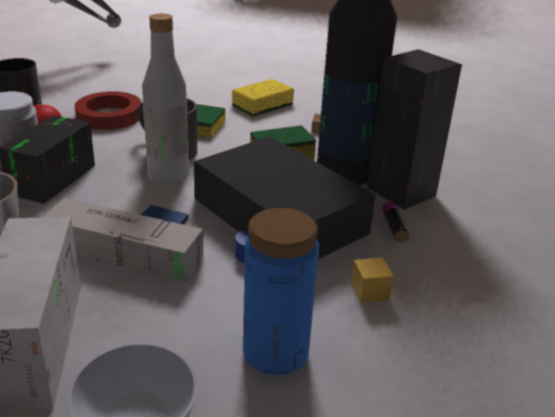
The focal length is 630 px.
| the spot at pixel <214, 234> depth value | 79cm |
| farther object (the spot at pixel <299, 223> | the box at <282, 184>) | the box at <282, 184> |
| measured depth of the jar at <278, 289> | 54cm |
| the spot at pixel <137, 94>–the jar at <278, 289> distance | 74cm |
